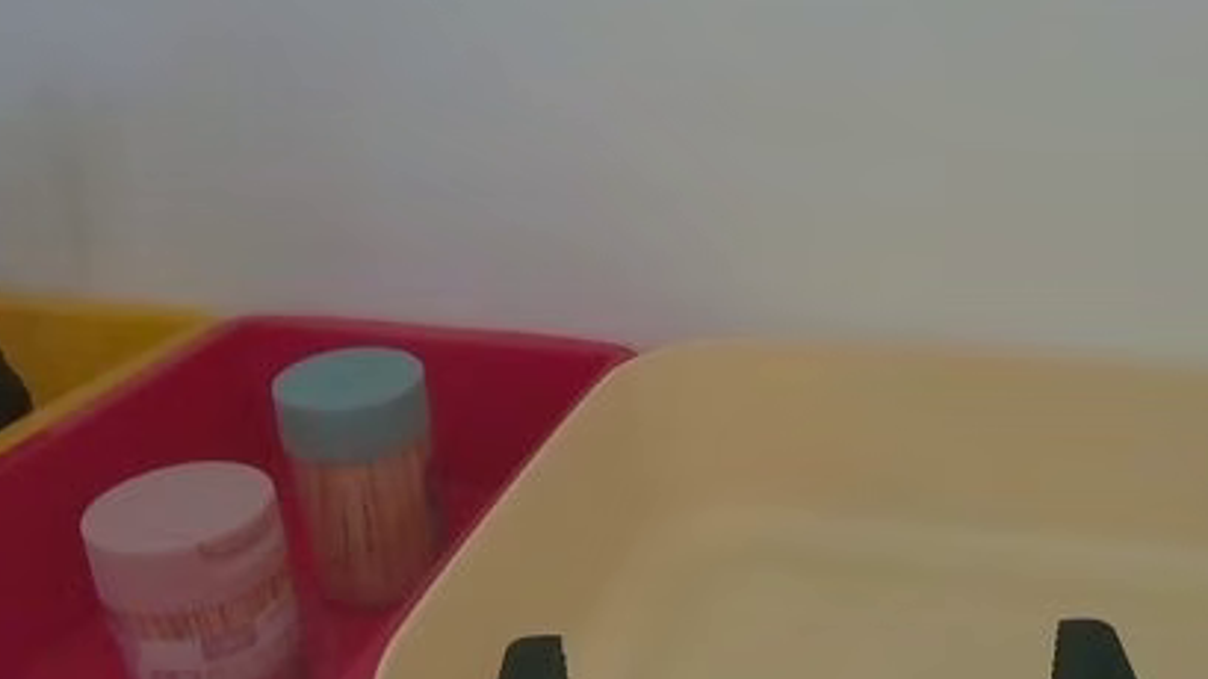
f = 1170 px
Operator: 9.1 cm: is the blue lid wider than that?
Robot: No.
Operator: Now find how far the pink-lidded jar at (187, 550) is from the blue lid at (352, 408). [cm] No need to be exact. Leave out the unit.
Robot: 8
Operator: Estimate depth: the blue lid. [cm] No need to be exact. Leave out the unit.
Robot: 37
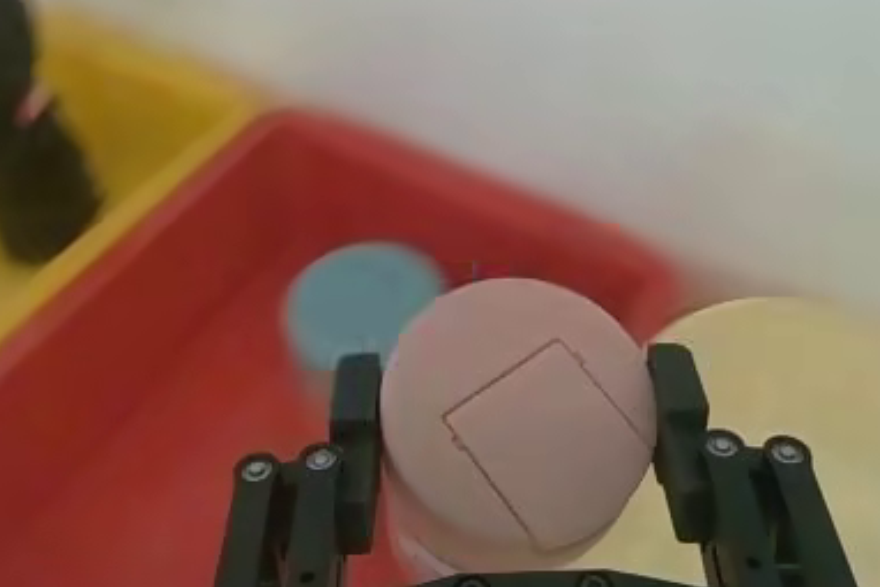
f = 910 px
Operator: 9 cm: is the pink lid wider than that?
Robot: No.
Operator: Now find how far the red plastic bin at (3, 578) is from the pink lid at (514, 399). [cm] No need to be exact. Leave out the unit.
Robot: 23
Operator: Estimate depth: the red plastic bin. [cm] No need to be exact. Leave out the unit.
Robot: 30
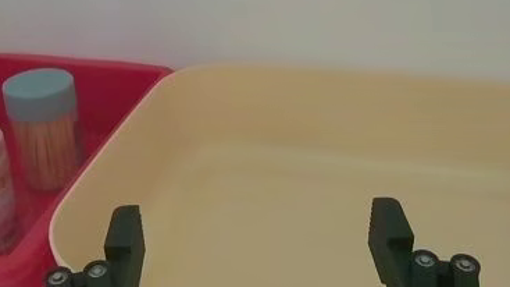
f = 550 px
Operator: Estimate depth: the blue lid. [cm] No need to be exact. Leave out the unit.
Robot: 38
